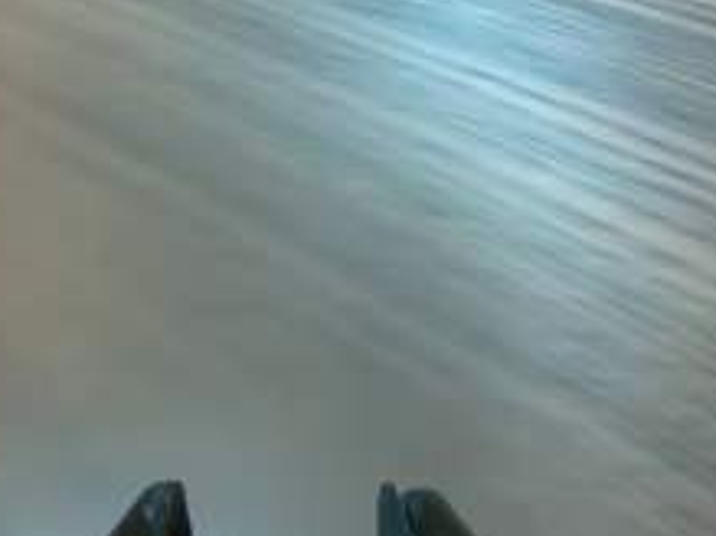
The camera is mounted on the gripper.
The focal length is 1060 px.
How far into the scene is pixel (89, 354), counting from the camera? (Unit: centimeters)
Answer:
20.6 cm
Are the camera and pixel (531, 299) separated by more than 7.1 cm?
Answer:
Yes
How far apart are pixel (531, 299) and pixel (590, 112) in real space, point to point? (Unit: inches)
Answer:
1.1 in
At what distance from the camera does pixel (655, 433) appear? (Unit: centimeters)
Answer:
14.4 cm
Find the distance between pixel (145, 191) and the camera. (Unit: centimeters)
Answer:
20.4 cm
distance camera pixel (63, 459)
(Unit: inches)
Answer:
8.1 in
